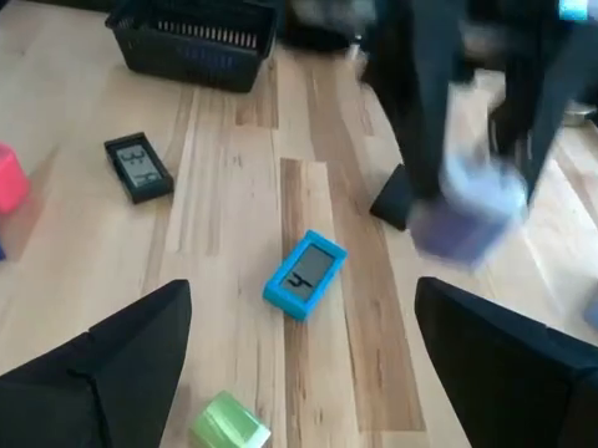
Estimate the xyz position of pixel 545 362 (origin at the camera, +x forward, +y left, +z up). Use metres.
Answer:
(0.066, -0.039, -0.022)

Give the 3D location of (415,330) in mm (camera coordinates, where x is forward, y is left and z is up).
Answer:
(297, -84, -77)

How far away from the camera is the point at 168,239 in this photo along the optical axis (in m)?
0.299

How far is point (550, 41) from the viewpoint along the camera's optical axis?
6.63 inches

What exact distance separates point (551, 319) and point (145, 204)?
0.334 m

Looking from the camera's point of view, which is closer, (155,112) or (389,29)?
(389,29)

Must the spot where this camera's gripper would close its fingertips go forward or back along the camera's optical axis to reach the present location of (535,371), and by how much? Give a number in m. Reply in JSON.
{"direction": "back", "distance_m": 0.041}

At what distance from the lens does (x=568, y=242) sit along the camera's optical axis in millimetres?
387

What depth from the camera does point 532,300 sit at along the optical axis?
0.336 metres

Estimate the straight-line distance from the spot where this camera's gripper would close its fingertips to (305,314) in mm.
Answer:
168

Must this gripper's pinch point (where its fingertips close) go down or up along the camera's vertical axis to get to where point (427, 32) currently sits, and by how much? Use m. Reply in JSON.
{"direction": "up", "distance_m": 0.091}

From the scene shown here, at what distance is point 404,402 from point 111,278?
8.34 inches

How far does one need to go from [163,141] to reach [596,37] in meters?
0.311

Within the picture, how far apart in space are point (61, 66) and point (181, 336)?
1.364 ft

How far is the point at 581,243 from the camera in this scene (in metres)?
0.390

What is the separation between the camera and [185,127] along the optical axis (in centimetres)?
37.7

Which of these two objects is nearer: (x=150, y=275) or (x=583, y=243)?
(x=150, y=275)

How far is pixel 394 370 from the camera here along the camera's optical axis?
27.5 cm

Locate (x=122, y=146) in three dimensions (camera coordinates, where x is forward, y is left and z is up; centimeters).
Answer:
(32.7, 14.7, 6.5)

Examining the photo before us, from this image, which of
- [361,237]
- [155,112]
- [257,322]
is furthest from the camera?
[155,112]

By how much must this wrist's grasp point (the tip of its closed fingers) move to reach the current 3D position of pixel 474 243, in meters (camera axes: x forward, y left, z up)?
(0.043, -0.061, 0.011)

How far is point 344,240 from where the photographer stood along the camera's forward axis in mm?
334

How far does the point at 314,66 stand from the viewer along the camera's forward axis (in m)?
0.488

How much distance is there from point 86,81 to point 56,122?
0.067 meters

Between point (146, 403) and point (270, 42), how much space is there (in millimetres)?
390

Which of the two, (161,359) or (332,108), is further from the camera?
(332,108)

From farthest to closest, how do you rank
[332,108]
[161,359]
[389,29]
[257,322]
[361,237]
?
[332,108] → [361,237] → [257,322] → [389,29] → [161,359]
